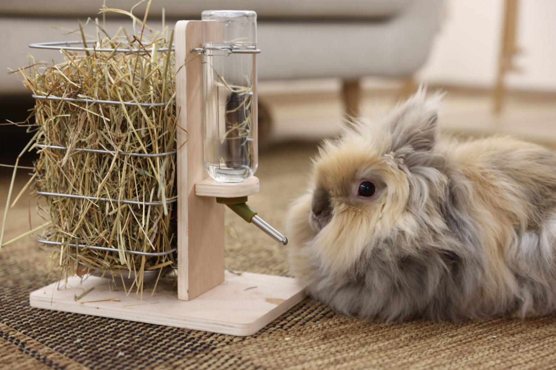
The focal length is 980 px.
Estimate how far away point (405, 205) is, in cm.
98.4
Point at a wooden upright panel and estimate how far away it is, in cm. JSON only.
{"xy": [193, 171], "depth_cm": 100.6}
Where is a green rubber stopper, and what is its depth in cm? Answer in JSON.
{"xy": [239, 207], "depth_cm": 103.3}
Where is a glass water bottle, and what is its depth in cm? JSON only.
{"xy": [229, 93], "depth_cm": 100.0}
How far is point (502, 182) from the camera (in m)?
1.01
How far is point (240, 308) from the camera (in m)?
1.01
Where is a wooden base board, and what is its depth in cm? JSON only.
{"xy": [166, 307], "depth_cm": 100.6}
